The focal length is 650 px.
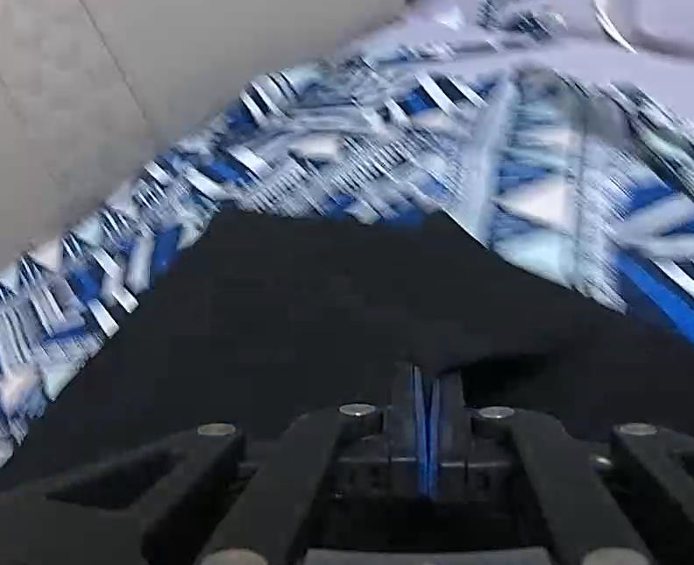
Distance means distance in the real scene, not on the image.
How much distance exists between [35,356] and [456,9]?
38.8cm

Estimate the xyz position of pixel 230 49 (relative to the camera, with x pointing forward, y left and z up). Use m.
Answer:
(0.420, 0.081, 0.154)

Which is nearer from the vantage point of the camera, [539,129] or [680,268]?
[680,268]

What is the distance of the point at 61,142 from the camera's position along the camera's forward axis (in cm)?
37.8

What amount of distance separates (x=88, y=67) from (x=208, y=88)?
8.2cm

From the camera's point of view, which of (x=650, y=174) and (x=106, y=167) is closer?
(x=650, y=174)

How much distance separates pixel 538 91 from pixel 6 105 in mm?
311

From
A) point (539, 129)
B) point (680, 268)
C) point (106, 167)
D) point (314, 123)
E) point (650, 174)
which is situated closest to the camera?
point (680, 268)

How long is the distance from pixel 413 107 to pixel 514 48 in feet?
0.291

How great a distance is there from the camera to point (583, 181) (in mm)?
245

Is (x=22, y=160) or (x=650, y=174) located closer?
(x=650, y=174)

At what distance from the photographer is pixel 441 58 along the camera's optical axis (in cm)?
38.4

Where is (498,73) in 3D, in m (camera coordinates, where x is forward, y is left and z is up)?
(0.343, -0.082, 0.115)

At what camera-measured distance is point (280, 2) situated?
1.430 feet

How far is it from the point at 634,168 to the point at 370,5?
309mm

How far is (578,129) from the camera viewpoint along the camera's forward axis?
272 mm

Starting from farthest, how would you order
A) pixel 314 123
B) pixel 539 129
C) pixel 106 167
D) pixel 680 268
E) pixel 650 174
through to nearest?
pixel 106 167, pixel 314 123, pixel 539 129, pixel 650 174, pixel 680 268

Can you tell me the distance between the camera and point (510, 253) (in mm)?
228

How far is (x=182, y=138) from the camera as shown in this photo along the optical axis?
41.6 cm

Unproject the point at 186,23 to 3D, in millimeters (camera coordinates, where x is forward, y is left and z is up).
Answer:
(401, 109, 166)

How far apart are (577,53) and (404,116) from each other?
0.103 meters

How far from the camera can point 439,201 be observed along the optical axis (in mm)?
261

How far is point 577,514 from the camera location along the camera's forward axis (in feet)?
0.219
